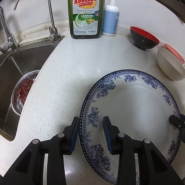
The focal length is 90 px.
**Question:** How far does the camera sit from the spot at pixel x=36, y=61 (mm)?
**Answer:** 342 mm from the camera.

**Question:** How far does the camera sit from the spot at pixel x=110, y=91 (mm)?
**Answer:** 144 mm from the camera.

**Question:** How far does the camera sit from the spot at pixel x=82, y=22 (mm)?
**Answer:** 203 mm from the camera.

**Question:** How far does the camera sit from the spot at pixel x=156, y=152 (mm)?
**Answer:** 46 mm from the camera.

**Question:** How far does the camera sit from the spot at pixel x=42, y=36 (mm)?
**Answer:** 301 mm from the camera.

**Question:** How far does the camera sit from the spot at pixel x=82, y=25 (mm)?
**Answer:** 210 mm from the camera.

